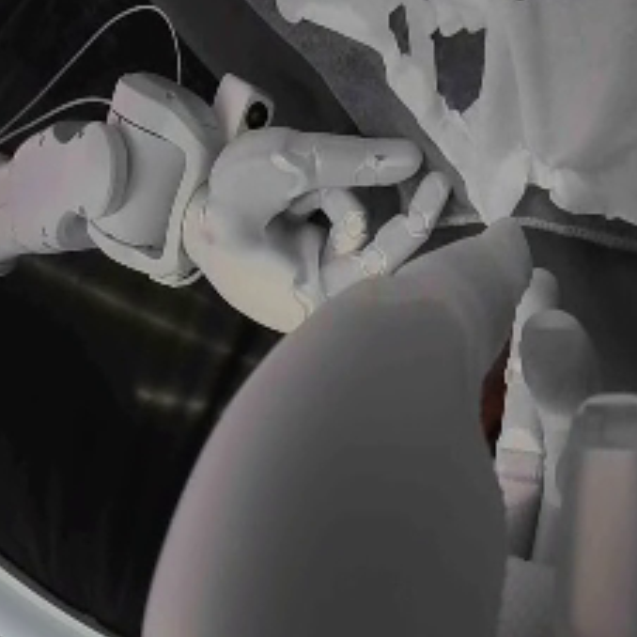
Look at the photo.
- Find the real distance, not the image one, between the mask at 615,12 and pixel 522,119. No need to be exact.
- 56 millimeters
- Checking: how far is pixel 122,528 from my camera right now? No need to be exact.
- 1276 millimeters
- So how far away from us is the mask at 615,12 in this picture? No need to be exact.
- 63 millimeters
